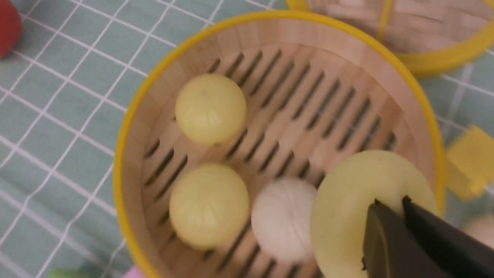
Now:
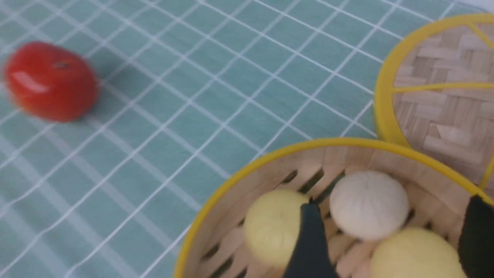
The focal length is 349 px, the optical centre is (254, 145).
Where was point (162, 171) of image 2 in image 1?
[98, 89]
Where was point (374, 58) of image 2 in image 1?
out of view
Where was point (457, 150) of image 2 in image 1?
[359, 12]
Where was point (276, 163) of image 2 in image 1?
[195, 52]
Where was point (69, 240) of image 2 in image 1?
[25, 169]
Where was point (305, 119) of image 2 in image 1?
[226, 14]
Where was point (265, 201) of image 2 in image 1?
[188, 87]
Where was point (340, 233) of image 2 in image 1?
[263, 106]
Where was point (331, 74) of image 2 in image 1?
out of view
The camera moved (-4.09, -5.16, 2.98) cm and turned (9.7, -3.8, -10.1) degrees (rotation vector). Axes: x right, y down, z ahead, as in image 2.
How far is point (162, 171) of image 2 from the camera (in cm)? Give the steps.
Same point in image 1: (98, 89)
Lens distortion: small
Corrected for the turn = (98, 89) rotated by (-9.7, 3.8, 10.1) degrees = (134, 126)
Parallax in y = 126 - 171 = -45 px
Pixels from centre = 126 - 145 = -19 px
Depth = (focal length · move down - pixels from centre · move ahead) / parallax = (349 · (-5.16) - (-19) · 2.98) / (-45) = (-1800.84 - (-56.62)) / (-45) = -1744.22 / (-45) = 38.8 cm
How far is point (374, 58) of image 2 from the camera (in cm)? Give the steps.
Same point in image 1: out of view, so can't triangulate
Depth by eye ≈ 40.8 cm
